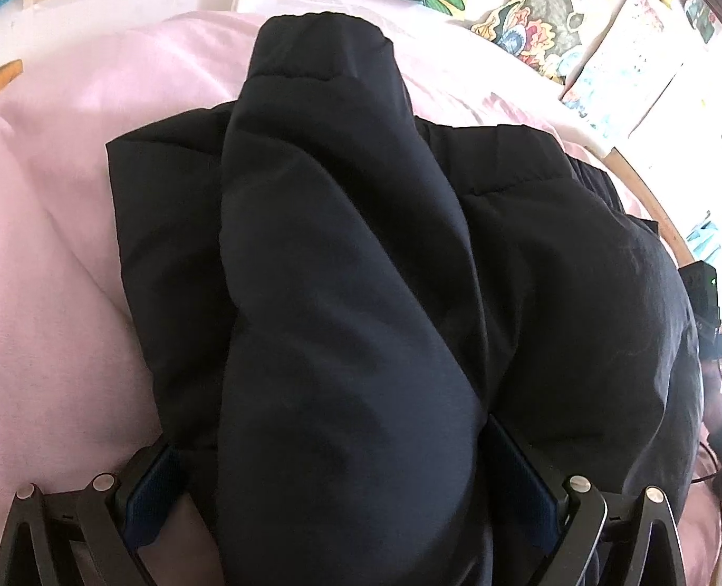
How much farther off is the spot at pixel (96, 114) than the dark navy puffer jacket at pixel (316, 260)? Measure in cm. Reply in plain English.
4.1 centimetres more distance.
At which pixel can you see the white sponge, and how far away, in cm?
I don't see any white sponge in this image.
